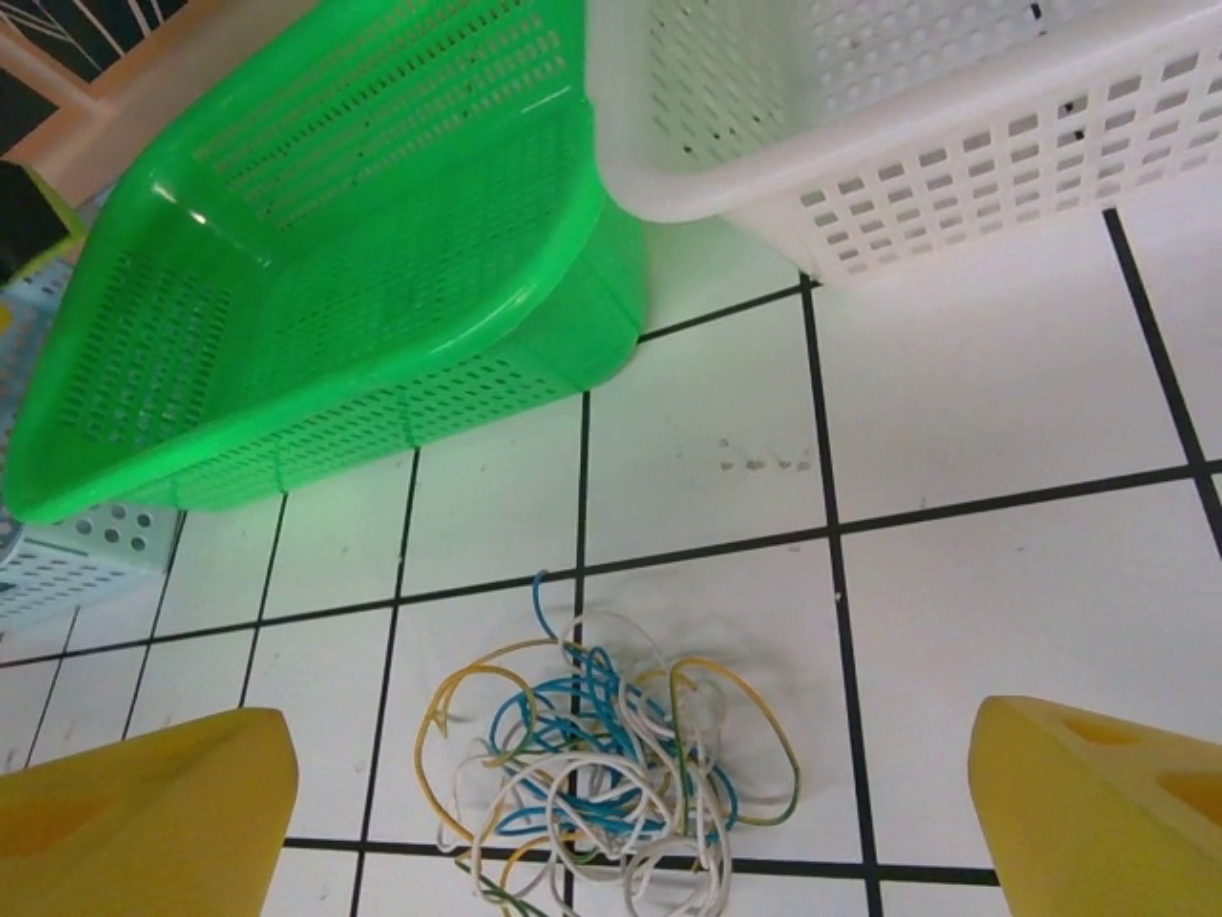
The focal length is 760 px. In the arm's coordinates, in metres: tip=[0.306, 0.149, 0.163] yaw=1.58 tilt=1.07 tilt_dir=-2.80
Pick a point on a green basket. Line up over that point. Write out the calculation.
Green basket: pixel (371, 256)
Spot straight below the gripper: (909, 820)
Offset right in the picture ≈ -0.248 m
Offset up in the picture ≈ 0.323 m
Picture right, in the arm's axes = (cos(yaw), sin(yaw)) = (cos(1.58), sin(1.58)) = (-0.009, 1.000)
Picture up, in the arm's axes = (-sin(yaw), cos(yaw)) = (-1.000, -0.009)
Move = offset right * picture right + offset up * picture up = -0.248 * (-0.009, 1.000) + 0.323 * (-1.000, -0.009) = (-0.321, -0.251) m
New position = tip + move = (0.306, 0.149) + (-0.321, -0.251) = (-0.015, -0.102) m
Distance to move = sqrt((-0.321)^2 + (-0.251)^2) = 0.407 m
Lined up already (within 0.02 m)? 0.407 >= 0.02, so no
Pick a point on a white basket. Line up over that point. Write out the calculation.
White basket: pixel (871, 134)
Spot straight below the gripper: (909, 820)
Offset right in the picture ≈ 0.043 m (measured parallel to the ground, though from here the point appears left of the landing spot)
Offset up in the picture ≈ 0.132 m
Picture right, in the arm's axes = (cos(yaw), sin(yaw)) = (cos(1.58), sin(1.58)) = (-0.009, 1.000)
Picture up, in the arm's axes = (-sin(yaw), cos(yaw)) = (-1.000, -0.009)
Move = offset right * picture right + offset up * picture up = 0.043 * (-0.009, 1.000) + 0.132 * (-1.000, -0.009) = (-0.132, 0.042) m
New position = tip + move = (0.306, 0.149) + (-0.132, 0.042) = (0.174, 0.191) m
Distance to move = sqrt((-0.132)^2 + 0.042^2) = 0.139 m
Lined up already (within 0.02 m)? 0.139 >= 0.02, so no
